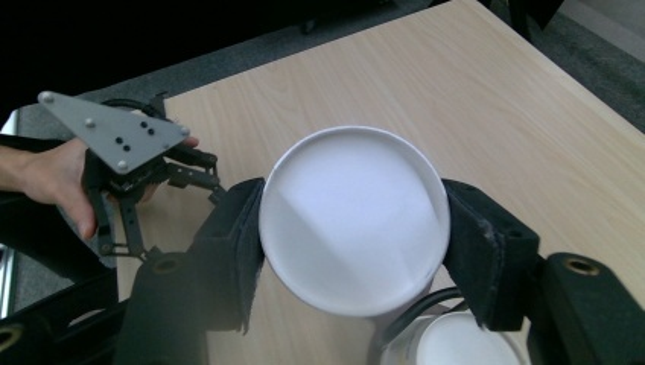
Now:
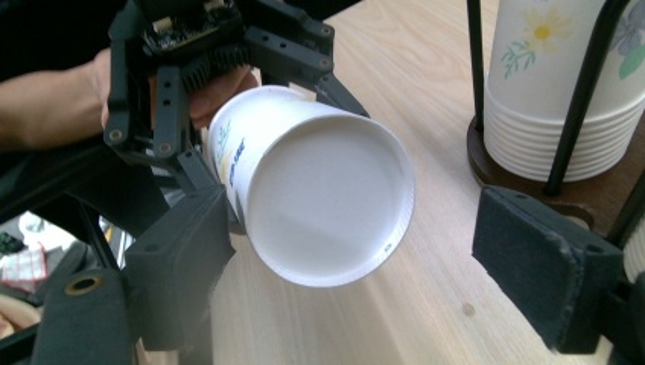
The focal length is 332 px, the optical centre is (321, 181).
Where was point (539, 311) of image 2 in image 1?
on the gripper
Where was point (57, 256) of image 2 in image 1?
out of view
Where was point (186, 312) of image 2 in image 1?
on the gripper
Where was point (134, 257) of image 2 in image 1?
on the gripper
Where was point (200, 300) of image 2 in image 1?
on the gripper
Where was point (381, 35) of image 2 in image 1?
[282, 114]
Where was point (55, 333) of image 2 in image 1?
on the gripper
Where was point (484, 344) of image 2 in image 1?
out of view
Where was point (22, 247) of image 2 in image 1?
out of view
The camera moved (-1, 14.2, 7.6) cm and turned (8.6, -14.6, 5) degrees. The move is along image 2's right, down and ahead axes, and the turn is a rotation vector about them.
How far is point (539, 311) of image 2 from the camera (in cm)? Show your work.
In image 1: it moves with the camera, so can't triangulate
Estimated depth ≈ 7.3 cm
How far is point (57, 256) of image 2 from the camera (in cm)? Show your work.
In image 1: out of view, so can't triangulate
Estimated depth ≈ 137.1 cm
